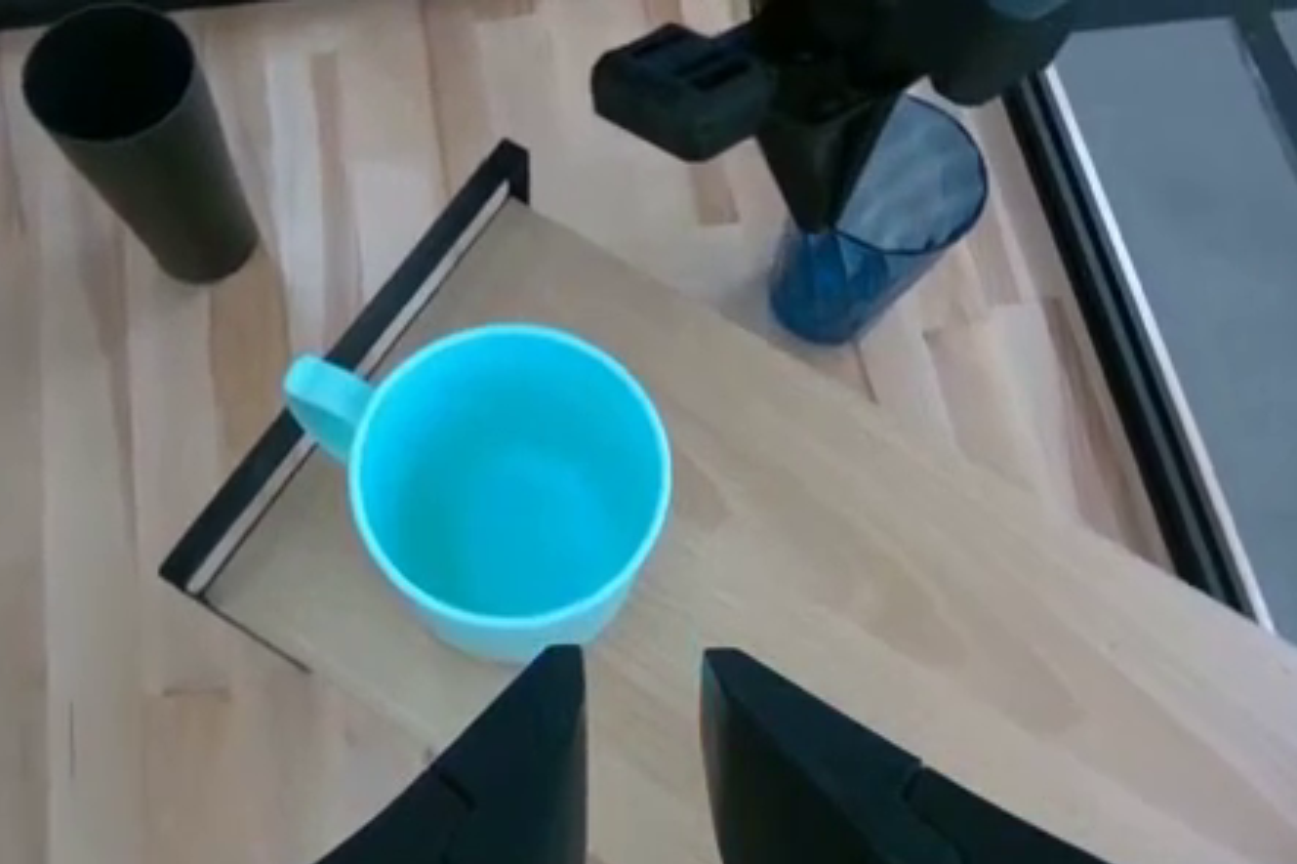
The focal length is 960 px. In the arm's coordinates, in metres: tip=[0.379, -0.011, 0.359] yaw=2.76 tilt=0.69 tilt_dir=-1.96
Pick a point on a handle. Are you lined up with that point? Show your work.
Handle: at (329, 396)
Where the gripper would land if lowered vertically: (588, 811)
Offset right in the image ≈ -0.080 m
Offset up in the image ≈ 0.105 m
Image right, in the arm's axes = (cos(yaw), sin(yaw)) = (cos(2.76), sin(2.76)) = (-0.928, 0.372)
Image up, in the arm's axes = (-sin(yaw), cos(yaw)) = (-0.372, -0.928)
Move = offset right × image right + offset up × image up = -0.080 × (-0.928, 0.372) + 0.105 × (-0.372, -0.928) = (0.035, -0.127) m
Target = tip + move = (0.379, -0.011) + (0.035, -0.127) = (0.414, -0.138) m
Length of the move = √(0.035² + (-0.127)²) = 0.132 m
Lined up (within 0.02 m)? 0.132 ≥ 0.02, so no
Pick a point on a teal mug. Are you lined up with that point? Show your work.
Teal mug: at (505, 449)
Where the gripper would land if lowered vertically: (588, 811)
Offset right in the image ≈ -0.033 m
Offset up in the image ≈ 0.111 m
Image right, in the arm's axes = (cos(yaw), sin(yaw)) = (cos(2.76), sin(2.76)) = (-0.928, 0.372)
Image up, in the arm's axes = (-sin(yaw), cos(yaw)) = (-0.372, -0.928)
Move = offset right × image right + offset up × image up = -0.033 × (-0.928, 0.372) + 0.111 × (-0.372, -0.928) = (-0.011, -0.115) m
Target = tip + move = (0.379, -0.011) + (-0.011, -0.115) = (0.368, -0.126) m
Length of the move = √((-0.011)² + (-0.115)²) = 0.116 m
Lined up (within 0.02 m)? 0.116 ≥ 0.02, so no
